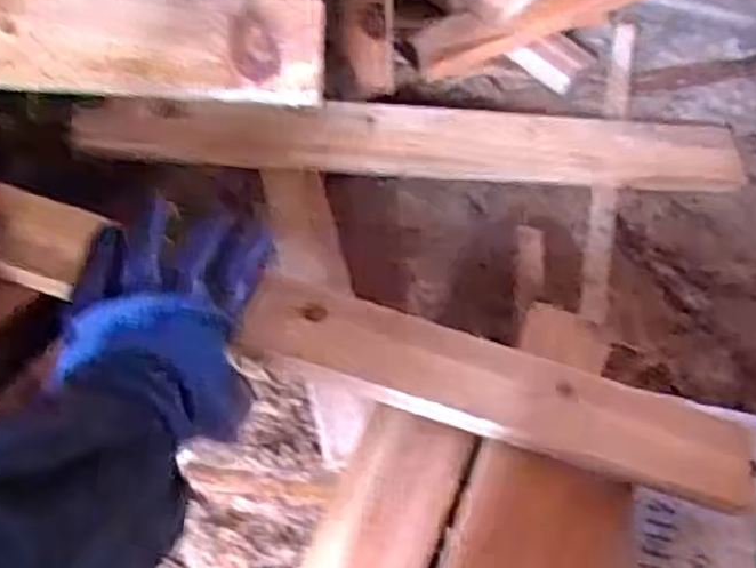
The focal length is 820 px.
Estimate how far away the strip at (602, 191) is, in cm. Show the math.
Edges: (622, 20), (590, 322)
Actual span ≈ 24.2 cm
Span in the image = √((622 − 590)² + (322 − 20)²) = 304 px
Distance from the camera = focal length × actual span ÷ span in the image = 820 × 24.2 ÷ 304 = 65.3 cm
